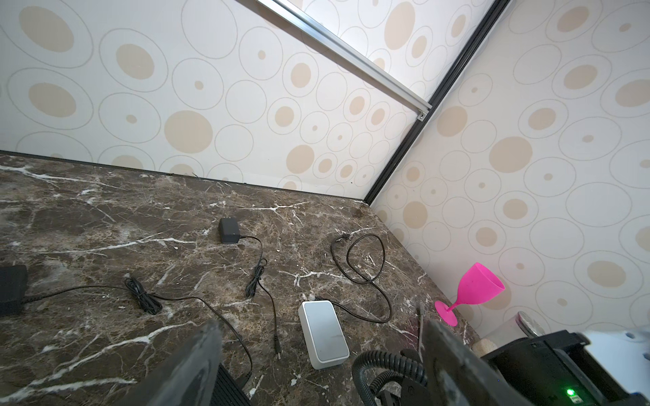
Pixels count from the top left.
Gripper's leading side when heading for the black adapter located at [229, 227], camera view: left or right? left
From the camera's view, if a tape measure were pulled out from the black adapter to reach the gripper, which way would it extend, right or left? right
